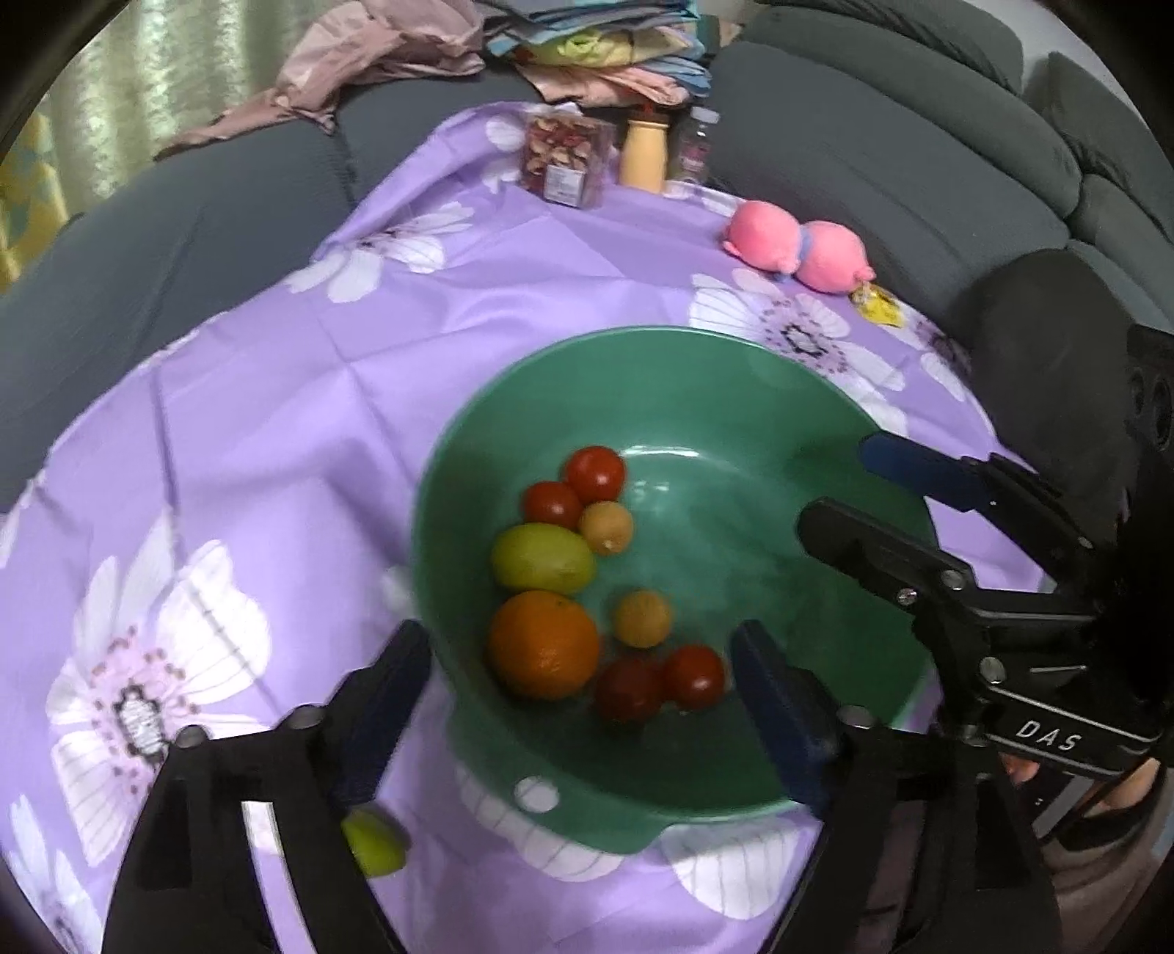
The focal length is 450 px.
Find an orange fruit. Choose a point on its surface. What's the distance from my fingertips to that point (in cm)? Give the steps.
Where the fingertips would meet: at (584, 620), depth: about 13.1 cm
Orange fruit: at (544, 641), depth: about 15.7 cm
Forward = object depth - fingertip depth = 15.7 - 13.1 = 2.6 cm
Right of the fingertips: about -1.5 cm
Down from the fingertips: about 1.5 cm
Straight-line distance = sqrt(forward^2 + right^2 + down^2) = sqrt(2.6^2 + (-1.5)^2 + 1.5^2) = 3.4 cm
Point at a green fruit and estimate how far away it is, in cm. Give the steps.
Position in the image: (552, 558)
Edge pixels: (491, 553), (595, 563)
Span in the image = sqrt((595 - 491)^2 + (563 - 553)^2) = 104 px
True span: about 4.5 cm
Distance from the camera = focal length * true span / span in the image = 450 * 4.5 / 104 = 19.5 cm
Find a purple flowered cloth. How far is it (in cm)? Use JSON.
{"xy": [205, 548], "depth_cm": 17.3}
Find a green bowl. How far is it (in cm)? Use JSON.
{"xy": [727, 435], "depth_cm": 23.3}
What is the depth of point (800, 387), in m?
0.20
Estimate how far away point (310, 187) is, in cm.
34.9
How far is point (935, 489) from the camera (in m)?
0.14
